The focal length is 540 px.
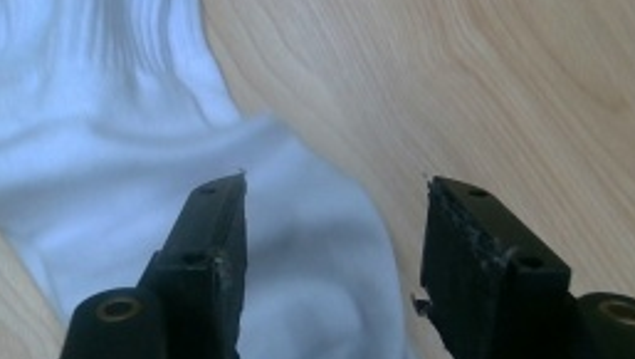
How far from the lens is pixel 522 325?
74 millimetres

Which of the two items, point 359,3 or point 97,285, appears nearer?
point 97,285

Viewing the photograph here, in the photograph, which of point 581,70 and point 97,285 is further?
point 581,70

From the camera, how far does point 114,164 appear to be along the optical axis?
0.513 ft

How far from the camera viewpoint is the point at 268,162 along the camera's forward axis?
6.79 inches

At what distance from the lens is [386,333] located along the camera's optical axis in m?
0.17

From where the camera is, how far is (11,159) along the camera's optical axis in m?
0.15

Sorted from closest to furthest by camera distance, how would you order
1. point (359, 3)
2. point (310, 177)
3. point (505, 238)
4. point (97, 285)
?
1. point (505, 238)
2. point (97, 285)
3. point (310, 177)
4. point (359, 3)

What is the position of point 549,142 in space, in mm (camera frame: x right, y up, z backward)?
(82, 13, -196)

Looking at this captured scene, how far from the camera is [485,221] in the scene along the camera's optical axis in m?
0.08

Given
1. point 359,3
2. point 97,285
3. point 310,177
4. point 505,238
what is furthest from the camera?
point 359,3

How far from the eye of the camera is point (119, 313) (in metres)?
0.07

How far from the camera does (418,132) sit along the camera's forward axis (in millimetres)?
187

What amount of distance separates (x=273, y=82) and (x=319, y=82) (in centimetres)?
1.6

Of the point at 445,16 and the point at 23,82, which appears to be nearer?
the point at 23,82

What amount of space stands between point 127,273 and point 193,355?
91 mm

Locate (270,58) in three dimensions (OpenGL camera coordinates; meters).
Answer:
(-0.016, 0.041, -0.183)

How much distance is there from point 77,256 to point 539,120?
6.38 inches

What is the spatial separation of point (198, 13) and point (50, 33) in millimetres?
48

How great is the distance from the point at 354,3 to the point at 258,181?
7.4 centimetres

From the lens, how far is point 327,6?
191 millimetres

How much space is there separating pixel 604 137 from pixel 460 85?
2.21 inches

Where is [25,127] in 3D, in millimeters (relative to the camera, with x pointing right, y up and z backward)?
(-88, 16, -156)
